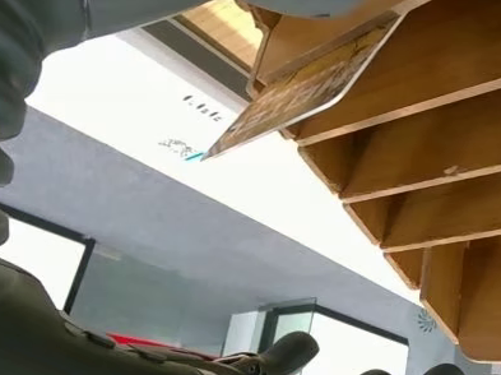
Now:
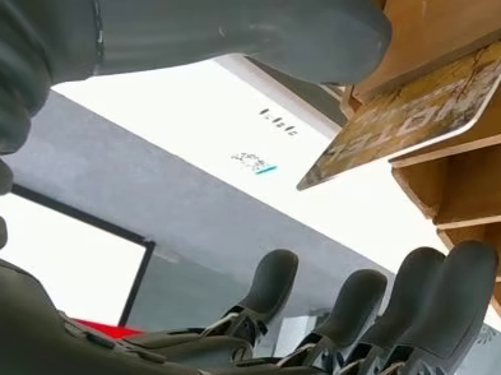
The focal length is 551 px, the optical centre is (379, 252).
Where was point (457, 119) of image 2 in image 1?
[329, 94]
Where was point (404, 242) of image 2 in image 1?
[338, 228]
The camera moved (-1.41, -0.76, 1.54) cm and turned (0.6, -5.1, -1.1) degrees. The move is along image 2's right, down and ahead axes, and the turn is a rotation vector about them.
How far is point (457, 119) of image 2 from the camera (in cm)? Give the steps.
Same point in image 1: (329, 94)
Lens distortion: small
Without the rotation = (329, 94) rotated by (-0.6, 5.1, 1.1) degrees = (381, 100)
Disparity in x = 381 - 457 = -76 px
Pixels from centre = 381 - 379 = 2 px
Depth = (focal length * move right - pixels from centre * move ahead) / disparity = (551 * (-1.41) - 2 * 1.54) / (-76) = (-776.91 - 3.08) / (-76) = -779.99 / (-76) = 10.3 cm
